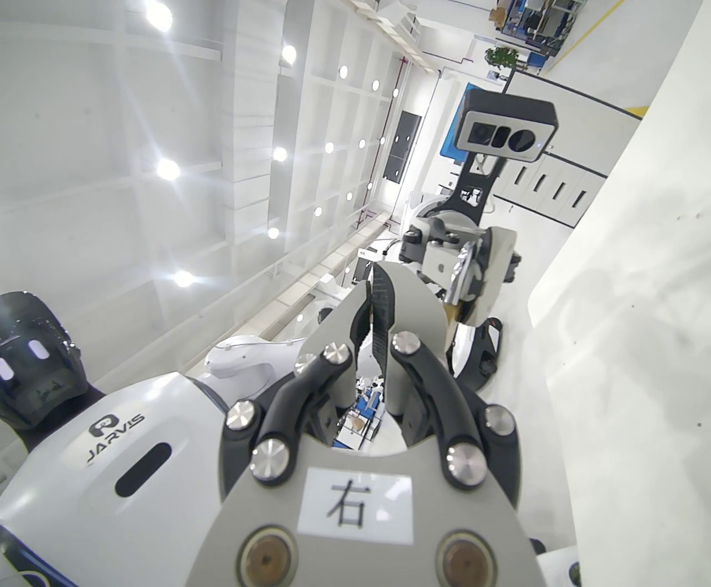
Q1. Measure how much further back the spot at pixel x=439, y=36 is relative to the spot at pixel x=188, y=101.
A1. 2.97 meters

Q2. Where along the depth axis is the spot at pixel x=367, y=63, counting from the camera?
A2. 5.87 meters

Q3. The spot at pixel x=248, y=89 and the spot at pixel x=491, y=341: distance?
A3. 4.11 meters

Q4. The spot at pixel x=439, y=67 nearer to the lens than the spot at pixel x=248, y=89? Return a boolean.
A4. false

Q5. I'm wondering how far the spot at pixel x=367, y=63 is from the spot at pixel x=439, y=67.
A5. 2.15 meters

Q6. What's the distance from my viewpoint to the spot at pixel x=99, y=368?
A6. 3.21 meters

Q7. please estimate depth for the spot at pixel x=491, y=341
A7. 2.18 meters

